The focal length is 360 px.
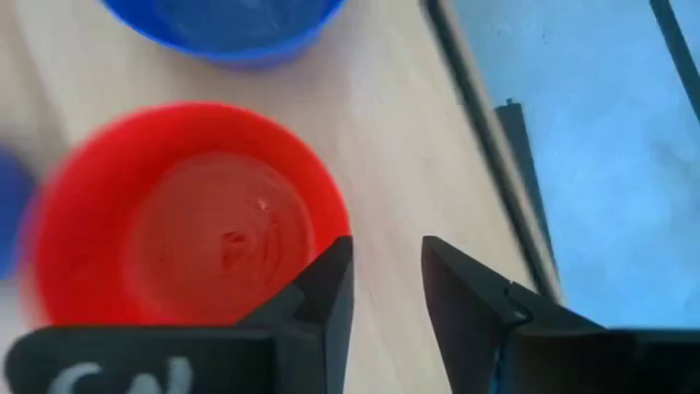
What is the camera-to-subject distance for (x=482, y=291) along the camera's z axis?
71 mm

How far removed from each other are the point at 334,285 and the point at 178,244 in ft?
0.58

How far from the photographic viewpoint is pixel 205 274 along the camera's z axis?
0.22 metres

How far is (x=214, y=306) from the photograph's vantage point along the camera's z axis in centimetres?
21.6

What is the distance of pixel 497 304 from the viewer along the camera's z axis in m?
0.07

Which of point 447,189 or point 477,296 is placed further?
point 447,189

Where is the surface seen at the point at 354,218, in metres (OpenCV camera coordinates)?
(0.002, 0.012, 0.227)

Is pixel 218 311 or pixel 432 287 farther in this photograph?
pixel 218 311

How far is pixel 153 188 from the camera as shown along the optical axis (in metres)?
0.22

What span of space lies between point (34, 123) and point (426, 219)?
258 mm

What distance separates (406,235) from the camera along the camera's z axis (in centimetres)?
22.8

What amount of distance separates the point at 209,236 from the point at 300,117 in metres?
0.10

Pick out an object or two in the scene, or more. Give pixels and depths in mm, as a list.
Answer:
- red bowl [176,219]: 219 mm

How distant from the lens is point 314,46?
24.3 cm

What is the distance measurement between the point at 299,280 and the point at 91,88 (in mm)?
243

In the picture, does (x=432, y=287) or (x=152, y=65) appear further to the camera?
(x=152, y=65)

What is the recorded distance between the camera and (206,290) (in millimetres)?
216

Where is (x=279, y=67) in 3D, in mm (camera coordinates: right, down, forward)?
(-49, -88, 238)
